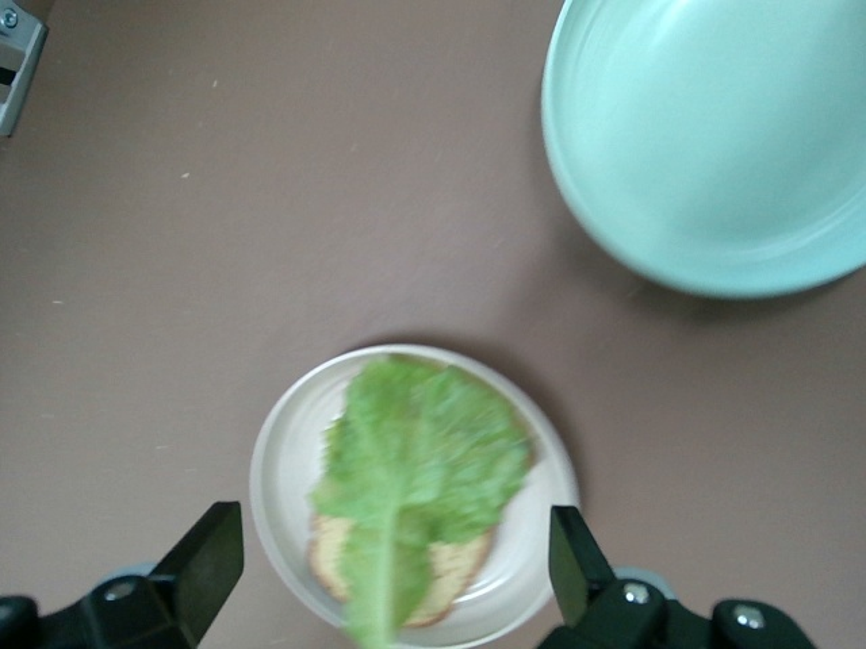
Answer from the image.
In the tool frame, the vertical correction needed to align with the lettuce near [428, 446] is 0.9 inches down.
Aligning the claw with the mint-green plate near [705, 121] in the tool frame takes 5.9 inches right and 6.0 inches up.
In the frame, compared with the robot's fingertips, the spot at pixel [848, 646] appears lower.
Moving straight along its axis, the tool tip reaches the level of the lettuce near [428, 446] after 5.2 inches.
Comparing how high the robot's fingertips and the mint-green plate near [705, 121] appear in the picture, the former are lower.
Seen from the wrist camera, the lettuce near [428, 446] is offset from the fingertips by 0.3 inches right.
